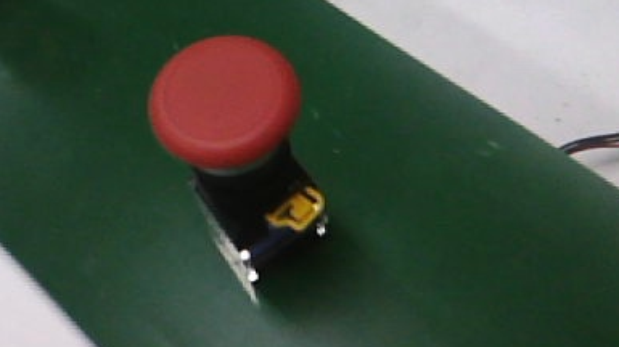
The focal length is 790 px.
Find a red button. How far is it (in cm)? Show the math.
Pixel: (225, 100)
Endpoints: (150, 102), (299, 102)
Apparent size = 299 - 150 = 149 px
True size ≈ 3.6 cm
Distance from the camera = focal length · true size / apparent size = 790 · 3.6 / 149 = 19.1 cm
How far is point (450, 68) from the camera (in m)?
0.353
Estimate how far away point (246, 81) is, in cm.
19.0
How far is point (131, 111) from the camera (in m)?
0.283
